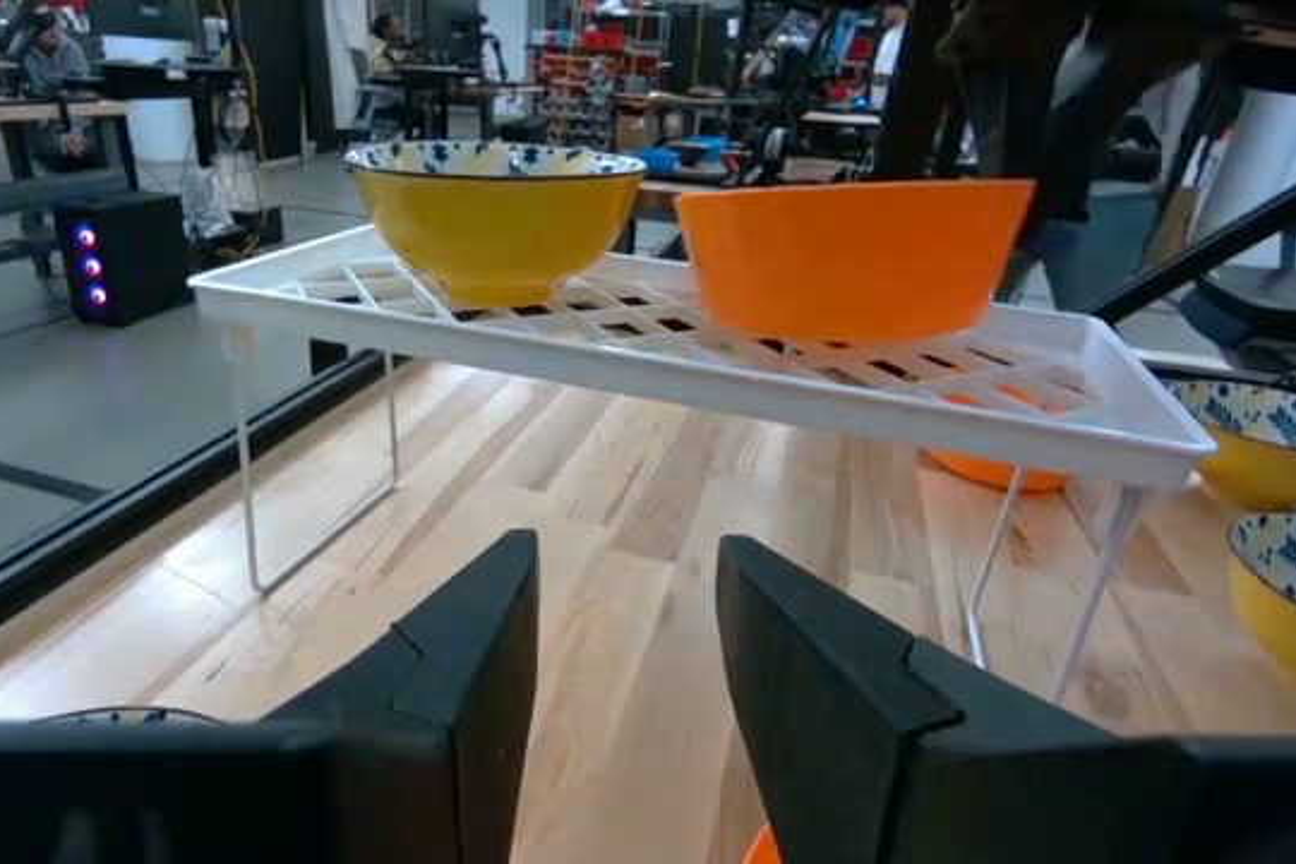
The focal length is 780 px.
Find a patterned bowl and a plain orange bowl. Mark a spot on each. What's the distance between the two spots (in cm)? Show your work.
Patterned bowl: pixel (500, 214), depth ≈ 27.8 cm
Plain orange bowl: pixel (858, 262), depth ≈ 23.7 cm
Offset in the image plane ≈ 11.6 cm
Depth offset = 27.8 - 23.7 = 4.1 cm
Total distance = √(offset in the image plane² + depth offset²) = √(11.6² + 4.1²) = 12.3 cm
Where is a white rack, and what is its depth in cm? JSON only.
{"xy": [1028, 392], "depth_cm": 26.7}
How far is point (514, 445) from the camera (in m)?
0.536
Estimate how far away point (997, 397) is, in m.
0.259
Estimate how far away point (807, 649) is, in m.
0.077
